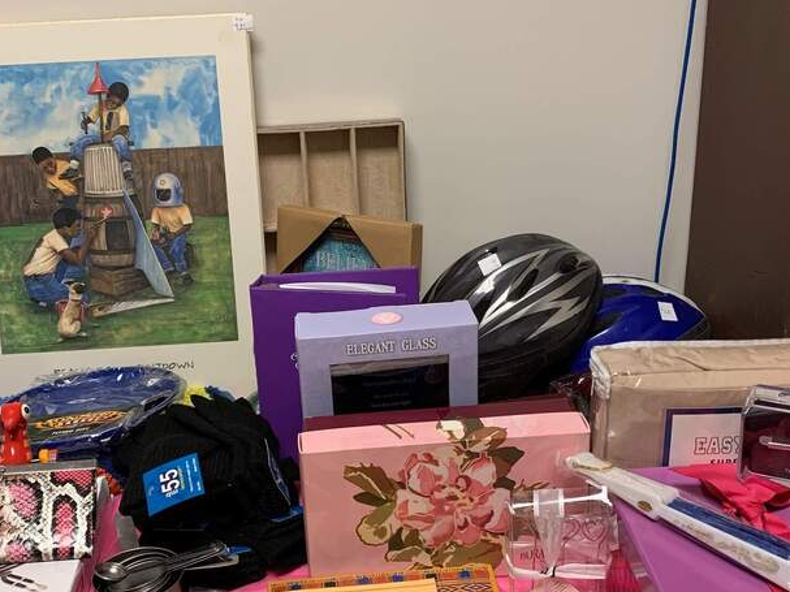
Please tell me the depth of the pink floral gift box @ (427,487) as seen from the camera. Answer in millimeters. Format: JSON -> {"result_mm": 1158}
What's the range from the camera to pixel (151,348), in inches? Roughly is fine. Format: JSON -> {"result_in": 64}
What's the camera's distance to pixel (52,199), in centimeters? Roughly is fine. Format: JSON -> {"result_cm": 155}
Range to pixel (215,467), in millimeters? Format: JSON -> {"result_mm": 1201}
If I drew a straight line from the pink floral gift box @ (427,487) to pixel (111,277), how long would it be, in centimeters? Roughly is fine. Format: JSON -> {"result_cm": 64}
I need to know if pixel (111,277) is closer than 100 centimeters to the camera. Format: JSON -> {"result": false}
